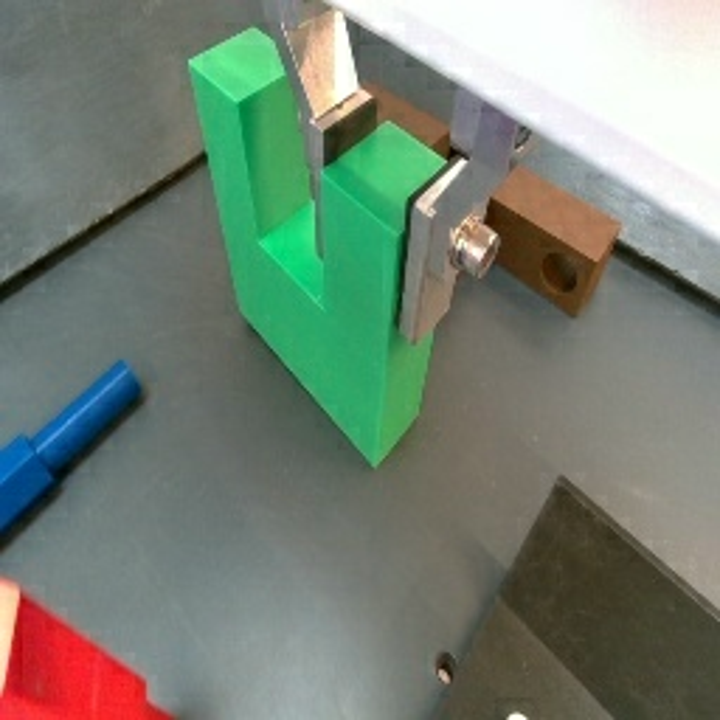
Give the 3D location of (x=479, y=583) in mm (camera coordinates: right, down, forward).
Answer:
(49, 64, 168)

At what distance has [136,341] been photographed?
0.761 feet

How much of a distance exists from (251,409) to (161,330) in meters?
0.067

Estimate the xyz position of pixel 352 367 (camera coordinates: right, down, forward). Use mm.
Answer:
(1, 1, 181)

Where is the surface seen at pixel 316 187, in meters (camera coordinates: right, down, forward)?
(-0.012, -0.044, 0.147)

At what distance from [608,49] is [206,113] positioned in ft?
0.522

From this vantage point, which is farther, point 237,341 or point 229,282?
point 229,282

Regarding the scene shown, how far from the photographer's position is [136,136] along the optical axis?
28.4 cm

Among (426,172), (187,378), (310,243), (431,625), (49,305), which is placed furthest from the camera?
(49,305)

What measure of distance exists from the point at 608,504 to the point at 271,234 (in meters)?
0.168

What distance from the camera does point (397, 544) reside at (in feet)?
0.579

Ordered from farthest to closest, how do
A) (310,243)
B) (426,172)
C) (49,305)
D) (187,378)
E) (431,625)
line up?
(49,305) → (187,378) → (310,243) → (431,625) → (426,172)

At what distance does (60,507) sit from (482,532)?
17.8 centimetres

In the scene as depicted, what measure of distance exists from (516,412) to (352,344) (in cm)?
8.6

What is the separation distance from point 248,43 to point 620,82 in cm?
15.6

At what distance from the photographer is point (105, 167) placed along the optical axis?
274 mm

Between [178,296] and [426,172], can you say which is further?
[178,296]

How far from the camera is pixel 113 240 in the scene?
0.273 meters

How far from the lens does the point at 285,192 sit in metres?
0.196

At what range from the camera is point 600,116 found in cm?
6.1

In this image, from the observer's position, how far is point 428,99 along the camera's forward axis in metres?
0.311

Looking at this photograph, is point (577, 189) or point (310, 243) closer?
point (310, 243)

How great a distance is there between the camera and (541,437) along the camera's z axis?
7.81 inches
